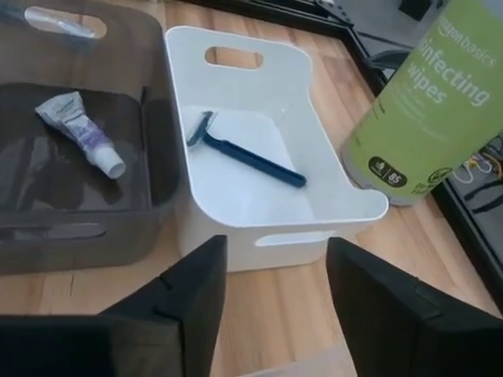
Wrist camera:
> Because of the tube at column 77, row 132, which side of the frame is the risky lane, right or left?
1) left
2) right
1
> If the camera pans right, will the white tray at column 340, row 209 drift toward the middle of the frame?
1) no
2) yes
2
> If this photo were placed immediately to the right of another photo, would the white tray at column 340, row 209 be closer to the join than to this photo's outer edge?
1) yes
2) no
2
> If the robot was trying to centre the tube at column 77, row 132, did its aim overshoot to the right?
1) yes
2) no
1
